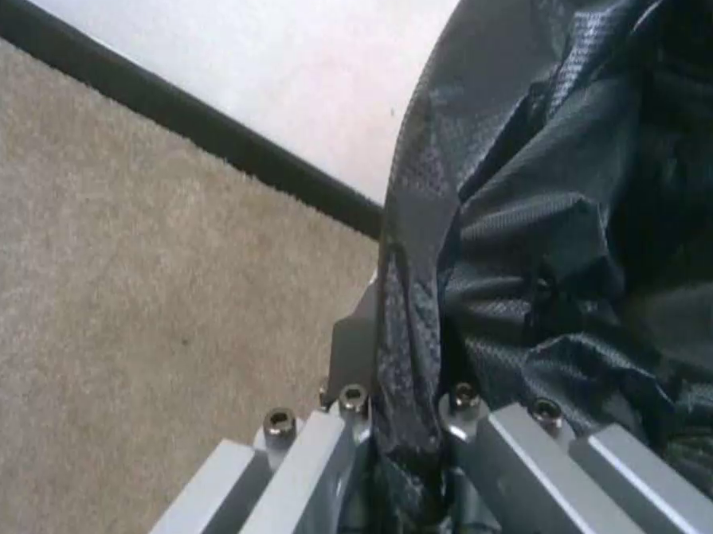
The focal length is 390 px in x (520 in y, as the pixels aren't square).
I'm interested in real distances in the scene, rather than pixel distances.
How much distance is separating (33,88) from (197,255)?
0.234m

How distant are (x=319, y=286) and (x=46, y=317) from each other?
0.996ft

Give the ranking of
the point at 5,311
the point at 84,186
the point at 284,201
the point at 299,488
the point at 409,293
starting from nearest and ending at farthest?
the point at 299,488
the point at 409,293
the point at 5,311
the point at 84,186
the point at 284,201

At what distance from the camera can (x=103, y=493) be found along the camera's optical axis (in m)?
0.351

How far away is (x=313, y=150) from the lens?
523mm

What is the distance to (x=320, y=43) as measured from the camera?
1.374 feet

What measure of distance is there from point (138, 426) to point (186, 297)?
118mm

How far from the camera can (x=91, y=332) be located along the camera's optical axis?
0.396 m

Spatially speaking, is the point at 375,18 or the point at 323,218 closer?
the point at 375,18

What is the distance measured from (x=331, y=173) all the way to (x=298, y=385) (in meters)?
0.223

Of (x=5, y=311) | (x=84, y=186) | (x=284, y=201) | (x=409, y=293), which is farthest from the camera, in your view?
(x=284, y=201)

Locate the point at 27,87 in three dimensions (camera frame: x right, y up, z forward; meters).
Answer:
(-0.382, 0.157, 0.450)

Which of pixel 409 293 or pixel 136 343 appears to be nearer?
pixel 409 293

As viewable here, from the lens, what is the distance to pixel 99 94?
1.600ft

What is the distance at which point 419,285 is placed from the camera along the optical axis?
0.329 ft

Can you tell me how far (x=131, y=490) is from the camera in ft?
1.188

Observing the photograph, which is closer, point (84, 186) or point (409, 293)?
point (409, 293)

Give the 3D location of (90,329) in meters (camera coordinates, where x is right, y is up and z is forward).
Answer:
(-0.274, -0.048, 0.396)

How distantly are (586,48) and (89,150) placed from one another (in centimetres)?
51.9

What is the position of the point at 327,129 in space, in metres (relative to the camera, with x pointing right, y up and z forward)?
(-0.036, 0.132, 0.496)

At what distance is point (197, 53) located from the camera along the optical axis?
1.468ft

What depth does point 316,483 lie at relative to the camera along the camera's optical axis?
0.076 m

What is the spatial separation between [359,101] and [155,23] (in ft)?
0.771
